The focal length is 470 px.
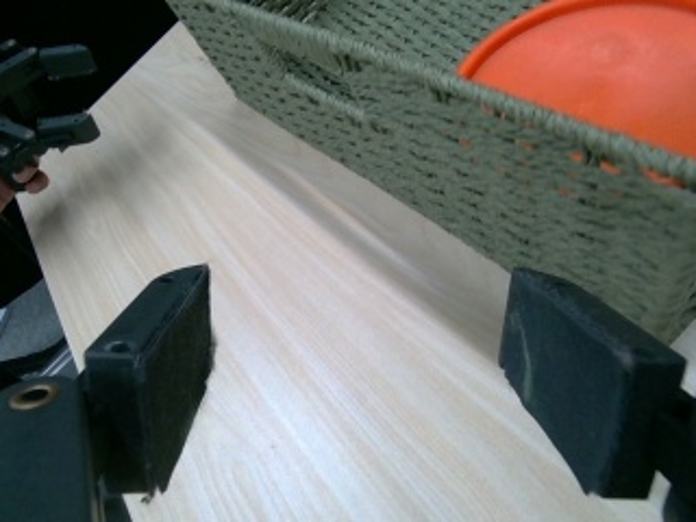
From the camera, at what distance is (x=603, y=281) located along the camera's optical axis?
18.7 cm

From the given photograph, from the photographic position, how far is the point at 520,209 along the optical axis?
0.191m

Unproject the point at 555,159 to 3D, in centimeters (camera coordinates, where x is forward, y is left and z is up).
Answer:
(15.1, -6.4, 3.1)

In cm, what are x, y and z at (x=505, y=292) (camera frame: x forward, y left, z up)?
(24.7, -7.9, -1.6)

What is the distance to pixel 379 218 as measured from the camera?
30.0cm

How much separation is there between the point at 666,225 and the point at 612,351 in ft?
0.293

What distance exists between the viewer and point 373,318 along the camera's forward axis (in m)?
0.269

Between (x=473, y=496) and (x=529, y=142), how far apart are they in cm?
15.0

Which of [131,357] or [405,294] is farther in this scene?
[405,294]

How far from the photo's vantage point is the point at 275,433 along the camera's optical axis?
0.258 metres

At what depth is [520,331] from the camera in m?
0.096

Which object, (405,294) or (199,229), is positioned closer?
(405,294)

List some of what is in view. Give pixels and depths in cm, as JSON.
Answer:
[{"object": "plate", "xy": [625, 68], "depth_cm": 26.0}, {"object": "woven wall", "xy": [503, 164], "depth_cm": 17.5}]

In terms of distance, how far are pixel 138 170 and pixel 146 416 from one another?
1.441 feet

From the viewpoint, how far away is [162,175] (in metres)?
0.429

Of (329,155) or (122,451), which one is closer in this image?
(122,451)

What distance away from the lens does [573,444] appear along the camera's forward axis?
0.081 m

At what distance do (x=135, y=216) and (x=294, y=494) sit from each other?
0.289 m
